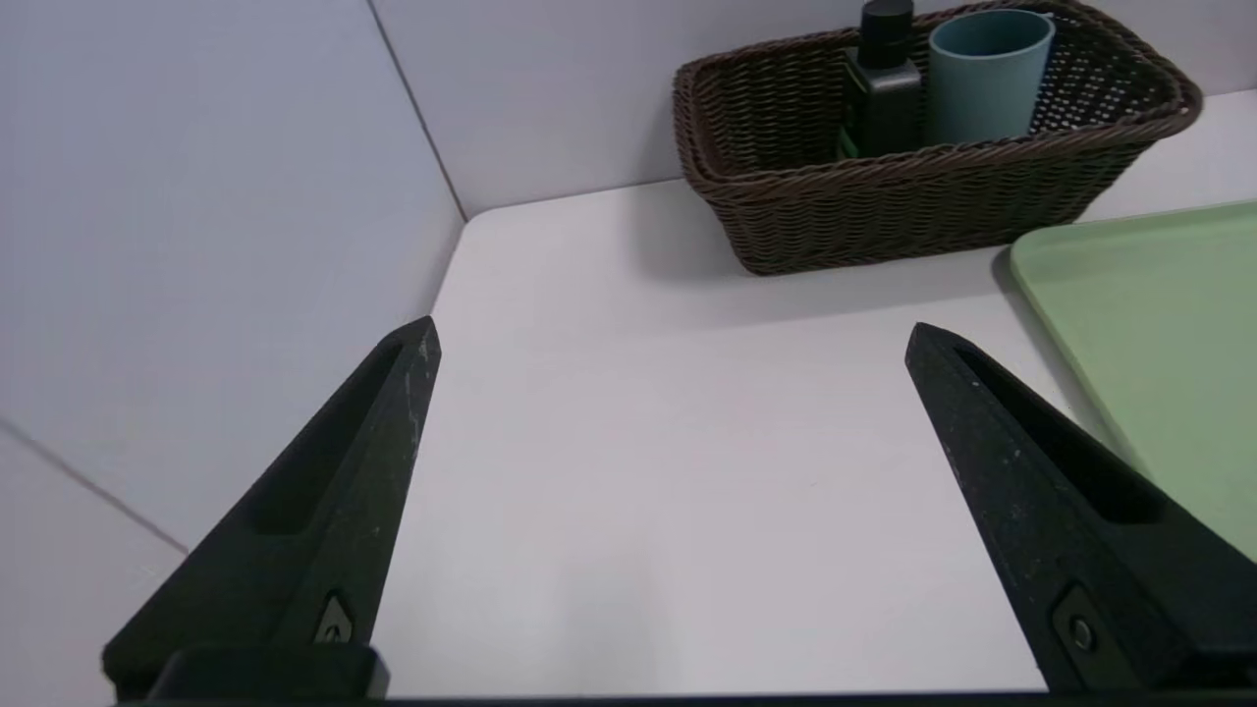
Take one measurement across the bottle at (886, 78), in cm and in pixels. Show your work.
Actual size ~ 5.0 cm
Edge pixels: (844, 78), (920, 79)
Size in pixels = sqrt((920 - 844)**2 + (79 - 78)**2) = 76 px
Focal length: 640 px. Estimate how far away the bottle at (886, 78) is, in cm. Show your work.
Depth = focal length * actual size / size in pixels = 640 * 5.0 / 76 = 42.1 cm
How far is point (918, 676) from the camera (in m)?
0.268
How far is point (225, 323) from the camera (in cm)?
33.0
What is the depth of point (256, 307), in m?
0.353
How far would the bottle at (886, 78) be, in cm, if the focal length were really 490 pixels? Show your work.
Depth = focal length * actual size / size in pixels = 490 * 5.0 / 76 = 32.2 cm
